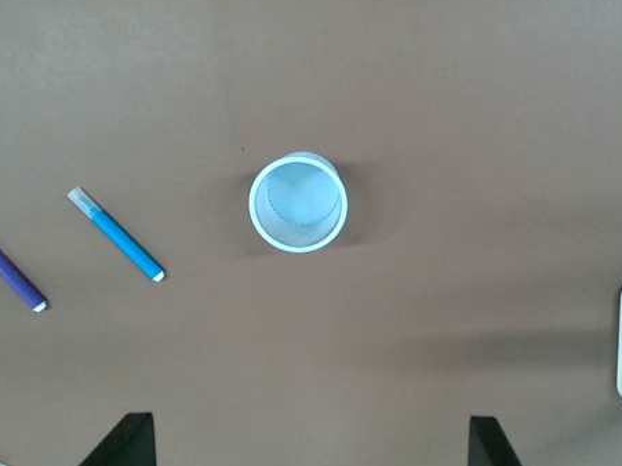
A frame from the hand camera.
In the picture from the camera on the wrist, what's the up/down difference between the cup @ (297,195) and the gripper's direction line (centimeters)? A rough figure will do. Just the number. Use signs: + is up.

+5

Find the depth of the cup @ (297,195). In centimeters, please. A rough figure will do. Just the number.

57

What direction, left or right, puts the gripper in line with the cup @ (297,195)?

left

